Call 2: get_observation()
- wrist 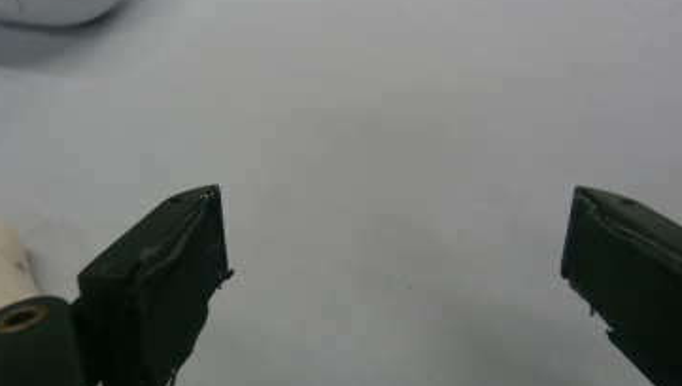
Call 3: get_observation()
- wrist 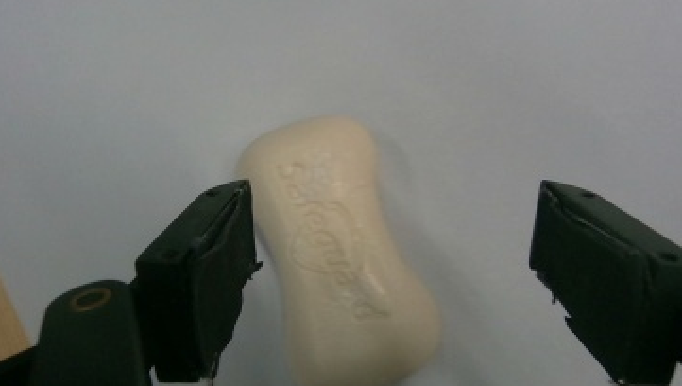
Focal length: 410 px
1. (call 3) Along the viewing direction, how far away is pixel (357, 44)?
18.7 centimetres
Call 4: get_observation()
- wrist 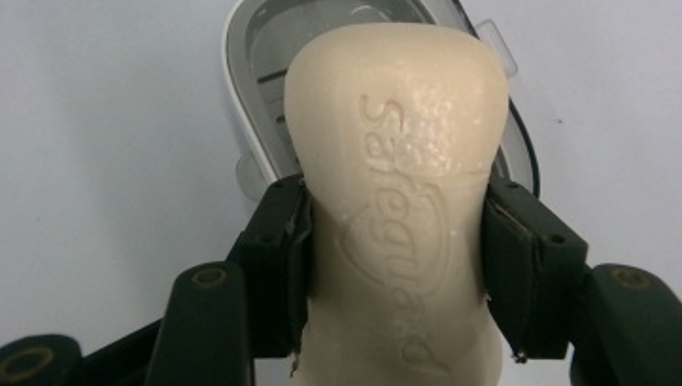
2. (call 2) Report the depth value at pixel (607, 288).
7.7 centimetres
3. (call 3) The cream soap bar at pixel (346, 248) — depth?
13.2 centimetres
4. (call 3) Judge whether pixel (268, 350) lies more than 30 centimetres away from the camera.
no
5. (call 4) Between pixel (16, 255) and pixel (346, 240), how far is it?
17.8 centimetres
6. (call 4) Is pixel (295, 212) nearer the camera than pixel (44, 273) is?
yes
